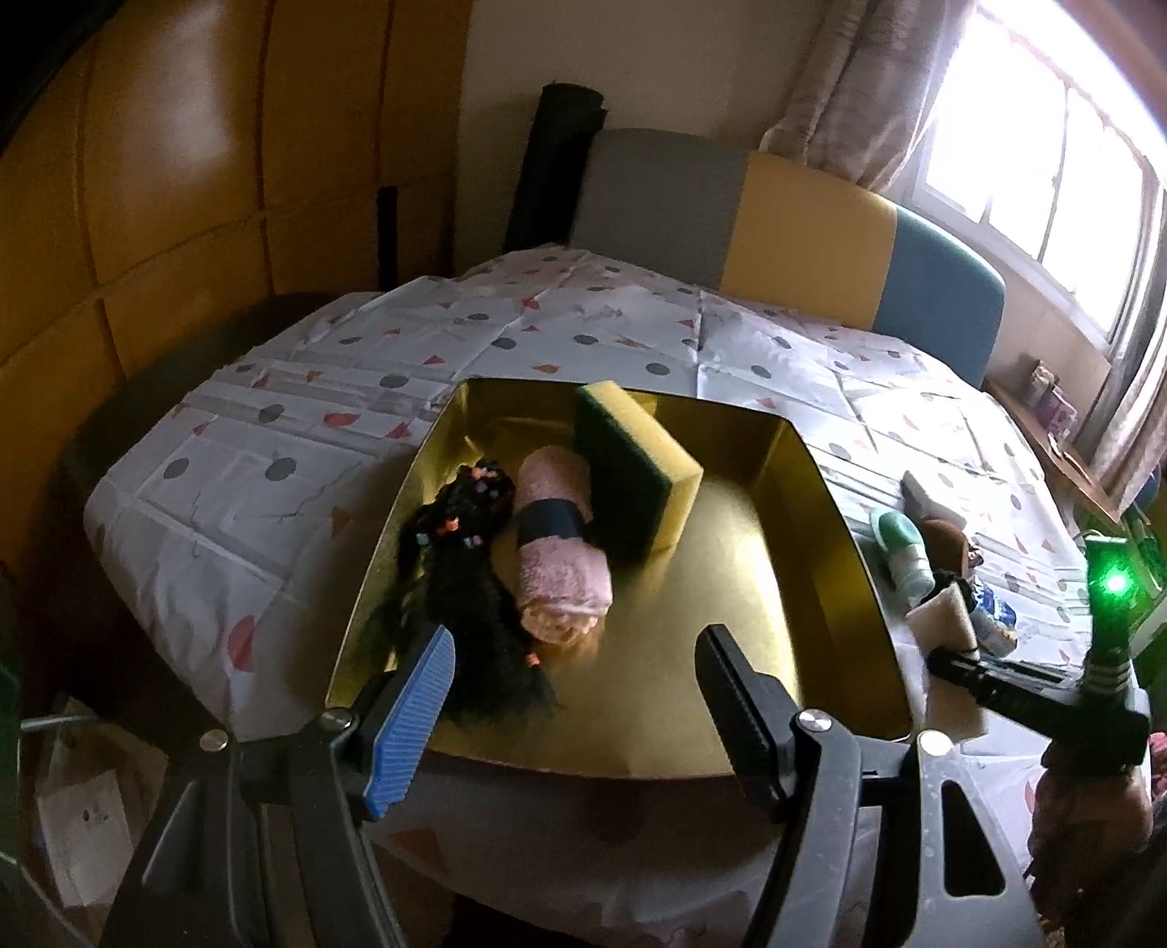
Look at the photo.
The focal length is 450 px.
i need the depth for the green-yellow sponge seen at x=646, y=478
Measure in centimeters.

25.2 centimeters

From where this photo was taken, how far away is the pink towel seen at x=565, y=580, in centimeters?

22.8 centimeters

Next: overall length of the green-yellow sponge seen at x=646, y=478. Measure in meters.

0.108 meters

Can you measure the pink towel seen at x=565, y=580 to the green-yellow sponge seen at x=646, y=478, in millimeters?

74 millimeters

